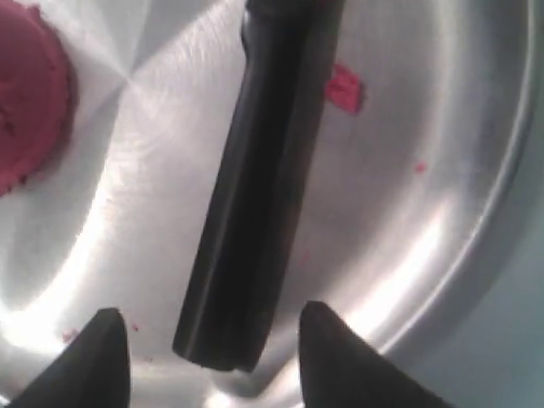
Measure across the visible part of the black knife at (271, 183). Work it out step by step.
Physical size ≈ 2.9 cm
Opposite edges: (218, 172), (303, 190)
Size in pixels = √((303 - 218)² + (190 - 172)²) = 87 px
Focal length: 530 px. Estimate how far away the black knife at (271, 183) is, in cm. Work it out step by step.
Distance = focal length × physical size / size in pixels = 530 × 2.9 / 87 = 17.7 cm
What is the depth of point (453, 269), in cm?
15.8
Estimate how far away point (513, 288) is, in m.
0.154
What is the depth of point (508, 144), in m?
0.155
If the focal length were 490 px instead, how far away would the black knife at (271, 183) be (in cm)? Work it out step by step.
Distance = focal length × physical size / size in pixels = 490 × 2.9 / 87 = 16.3 cm
